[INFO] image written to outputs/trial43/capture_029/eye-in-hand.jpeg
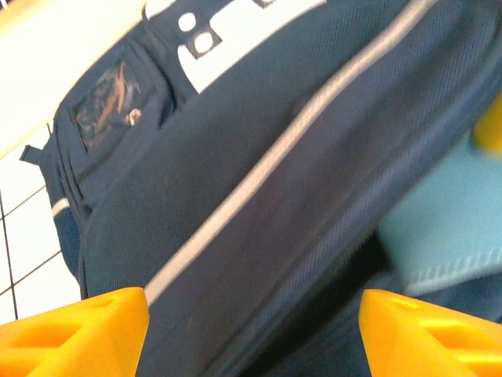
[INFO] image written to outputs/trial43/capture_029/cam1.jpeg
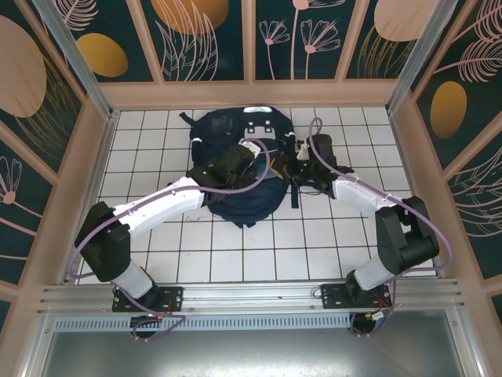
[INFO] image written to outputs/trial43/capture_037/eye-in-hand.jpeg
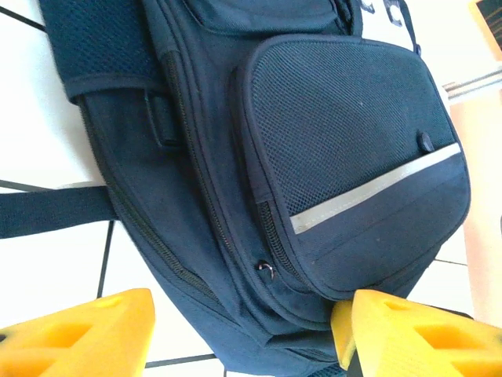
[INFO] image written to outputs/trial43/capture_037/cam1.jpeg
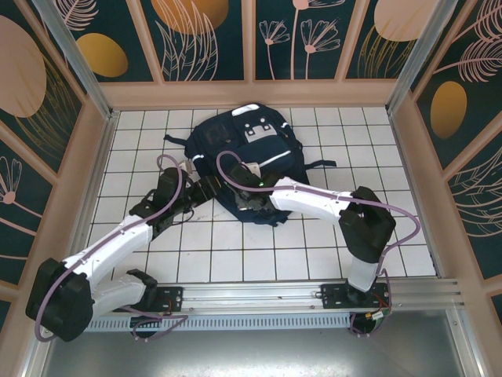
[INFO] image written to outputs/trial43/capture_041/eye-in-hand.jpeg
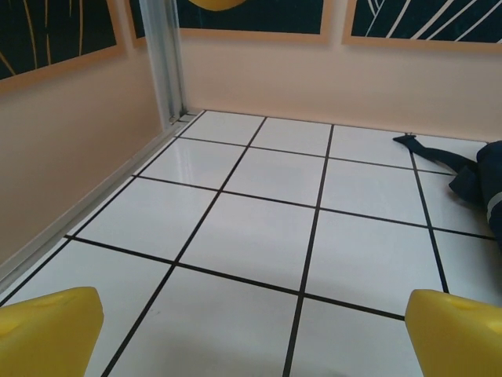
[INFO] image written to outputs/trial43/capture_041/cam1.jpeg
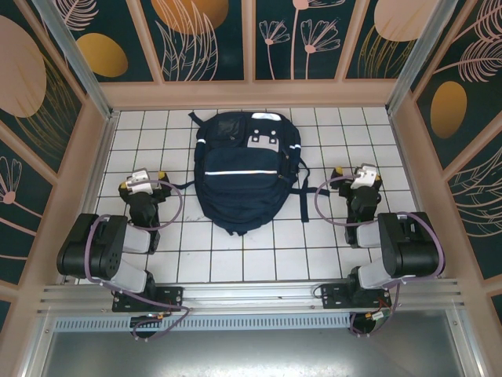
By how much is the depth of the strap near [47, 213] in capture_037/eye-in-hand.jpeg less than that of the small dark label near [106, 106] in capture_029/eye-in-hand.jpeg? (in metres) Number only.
0.113

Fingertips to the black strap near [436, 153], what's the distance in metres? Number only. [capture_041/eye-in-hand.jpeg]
0.358

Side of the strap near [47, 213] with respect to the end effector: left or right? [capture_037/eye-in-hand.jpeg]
left

